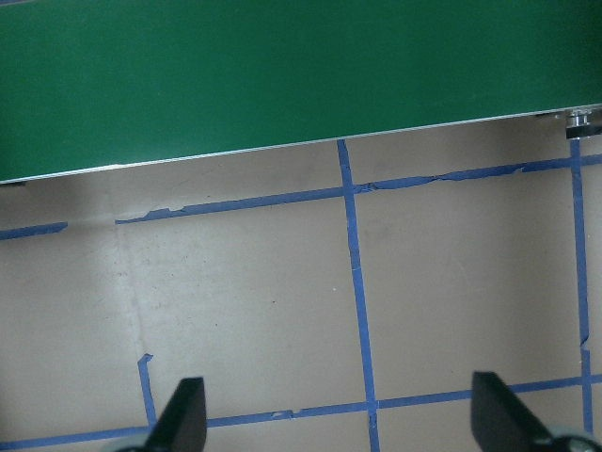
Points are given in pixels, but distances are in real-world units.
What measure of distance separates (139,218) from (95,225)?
0.05 metres

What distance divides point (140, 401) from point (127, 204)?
0.726 ft

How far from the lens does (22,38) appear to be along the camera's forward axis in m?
0.37

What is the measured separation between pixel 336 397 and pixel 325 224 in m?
0.20

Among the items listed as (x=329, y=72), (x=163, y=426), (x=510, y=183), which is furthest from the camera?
(x=510, y=183)

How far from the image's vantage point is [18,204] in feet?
1.52

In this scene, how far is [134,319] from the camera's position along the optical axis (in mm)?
477

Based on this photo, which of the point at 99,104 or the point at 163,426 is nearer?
the point at 163,426

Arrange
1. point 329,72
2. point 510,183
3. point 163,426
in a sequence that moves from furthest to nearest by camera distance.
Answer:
point 510,183 > point 329,72 > point 163,426

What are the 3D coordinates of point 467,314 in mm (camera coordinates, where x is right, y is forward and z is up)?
(176, 473, -97)

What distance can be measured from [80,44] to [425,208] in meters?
0.36

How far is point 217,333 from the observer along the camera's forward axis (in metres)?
0.48

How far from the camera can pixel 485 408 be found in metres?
0.13

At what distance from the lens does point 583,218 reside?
45.9 cm

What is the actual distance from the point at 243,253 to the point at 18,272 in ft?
0.81

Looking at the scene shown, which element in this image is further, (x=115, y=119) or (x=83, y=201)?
(x=83, y=201)

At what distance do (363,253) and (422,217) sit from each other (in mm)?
73

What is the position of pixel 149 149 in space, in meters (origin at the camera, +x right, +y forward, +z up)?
(-0.138, 0.384, 0.067)

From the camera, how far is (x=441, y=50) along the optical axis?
37.3cm

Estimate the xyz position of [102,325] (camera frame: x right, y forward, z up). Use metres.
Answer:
(-0.222, 0.478, -0.110)

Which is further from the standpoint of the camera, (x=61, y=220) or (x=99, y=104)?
(x=61, y=220)

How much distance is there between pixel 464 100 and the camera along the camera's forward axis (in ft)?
1.24

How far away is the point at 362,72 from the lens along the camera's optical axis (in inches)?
14.77
